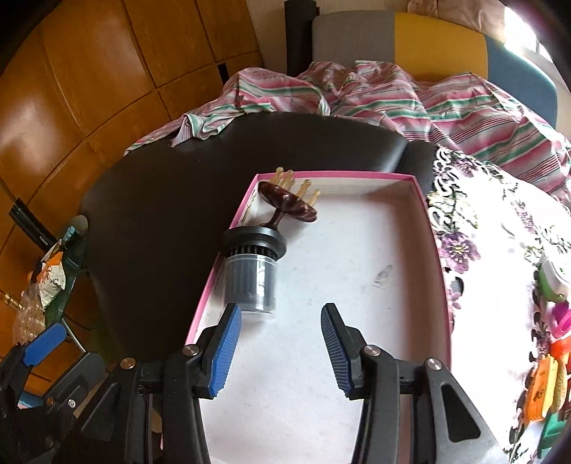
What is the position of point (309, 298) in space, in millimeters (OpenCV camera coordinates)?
(24, 41, 181)

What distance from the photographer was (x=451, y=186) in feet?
0.738

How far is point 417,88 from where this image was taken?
1.441 ft

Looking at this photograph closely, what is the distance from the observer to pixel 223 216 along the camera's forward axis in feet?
0.904

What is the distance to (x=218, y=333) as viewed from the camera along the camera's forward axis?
3.55 inches

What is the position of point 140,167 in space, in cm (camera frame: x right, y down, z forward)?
(-37.9, -22.2, 47.7)

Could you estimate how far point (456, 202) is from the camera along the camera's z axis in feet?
0.687

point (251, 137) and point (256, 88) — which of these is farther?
point (256, 88)

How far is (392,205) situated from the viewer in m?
0.220

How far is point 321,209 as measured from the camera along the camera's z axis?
0.237 meters

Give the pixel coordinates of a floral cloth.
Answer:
(500, 228)

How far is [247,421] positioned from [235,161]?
0.368m

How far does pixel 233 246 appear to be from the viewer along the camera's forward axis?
17.3 centimetres

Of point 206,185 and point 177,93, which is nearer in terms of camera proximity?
point 206,185

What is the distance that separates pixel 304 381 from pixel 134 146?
2.936 ft

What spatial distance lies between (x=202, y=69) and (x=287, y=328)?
3.993 ft

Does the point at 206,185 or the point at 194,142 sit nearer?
the point at 206,185

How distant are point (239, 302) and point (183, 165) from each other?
367mm
